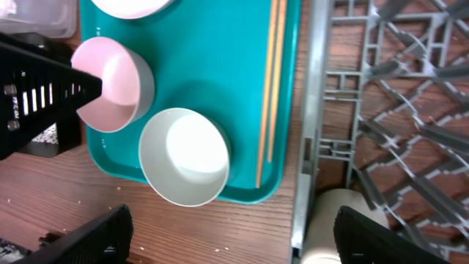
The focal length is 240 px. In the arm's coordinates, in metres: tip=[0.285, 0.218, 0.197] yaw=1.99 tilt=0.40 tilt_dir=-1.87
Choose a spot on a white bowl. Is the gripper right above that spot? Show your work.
White bowl: pixel (135, 11)
Going straight down, the gripper lands at: (282, 135)
Error right in the picture ≈ -0.200 m
Error up in the picture ≈ 0.151 m
Picture right, in the arm's axes = (cos(yaw), sin(yaw)) = (cos(1.99), sin(1.99)) = (-0.407, 0.913)
Picture up, in the arm's axes = (-sin(yaw), cos(yaw)) = (-0.913, -0.407)
Move = error right · picture right + error up · picture up = -0.200 · (-0.407, 0.913) + 0.151 · (-0.913, -0.407) = (-0.056, -0.244) m
New position = tip + move = (0.285, 0.218) + (-0.056, -0.244) = (0.229, -0.026) m
Length of the move = √((-0.056)² + (-0.244)²) = 0.250 m
Lined up (within 0.02 m)? 0.250 ≥ 0.02, so no
